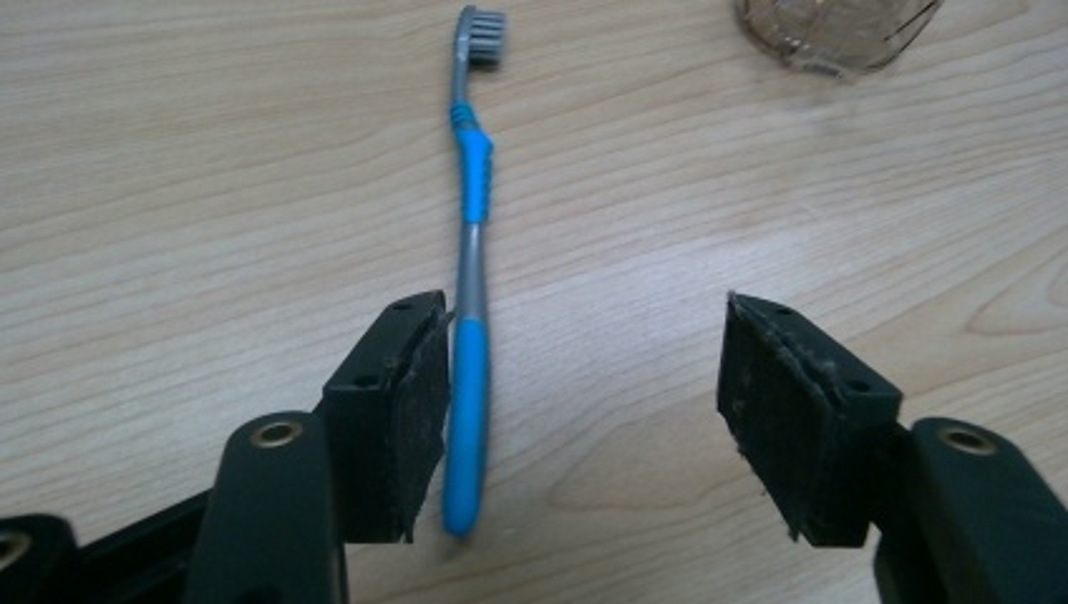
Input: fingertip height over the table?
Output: I'd estimate 29 mm.
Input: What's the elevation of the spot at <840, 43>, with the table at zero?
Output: It's 22 mm up.
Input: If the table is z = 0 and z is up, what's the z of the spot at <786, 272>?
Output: Its height is 0 mm.
